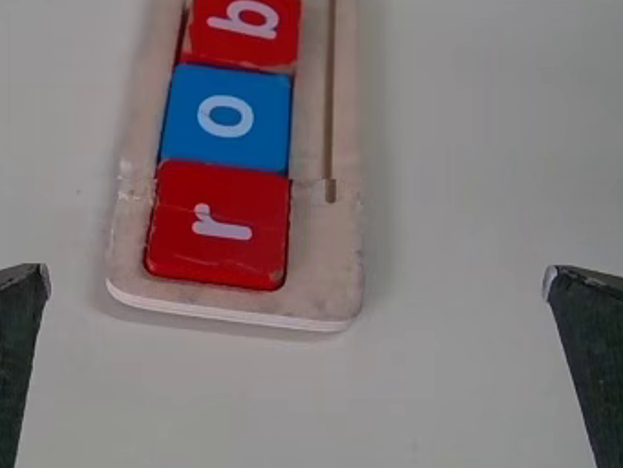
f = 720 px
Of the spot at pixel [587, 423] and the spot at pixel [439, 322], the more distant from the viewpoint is the spot at pixel [439, 322].
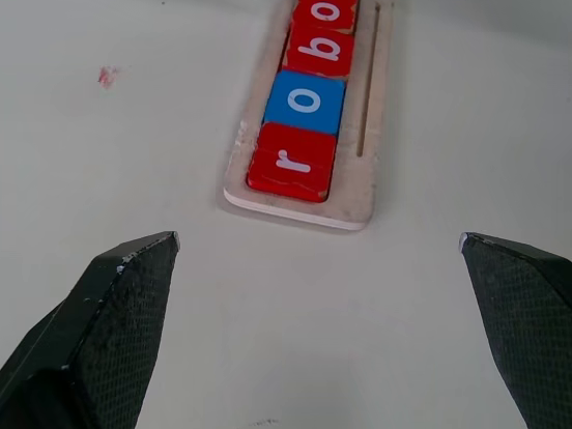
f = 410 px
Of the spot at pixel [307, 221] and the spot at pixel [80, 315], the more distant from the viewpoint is the spot at pixel [307, 221].
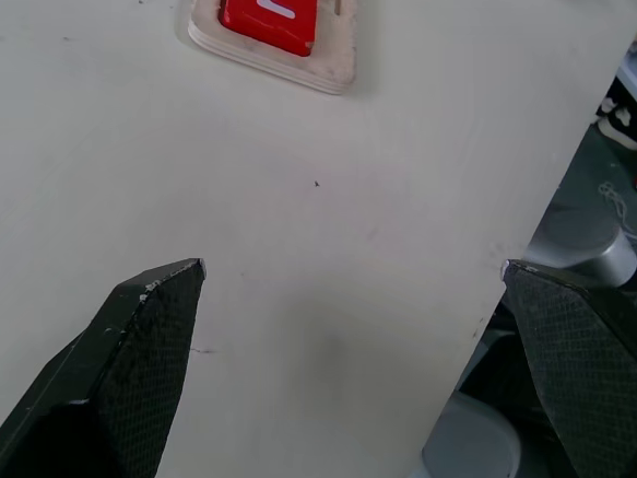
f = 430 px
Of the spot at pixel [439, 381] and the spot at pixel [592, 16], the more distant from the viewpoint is the spot at pixel [592, 16].
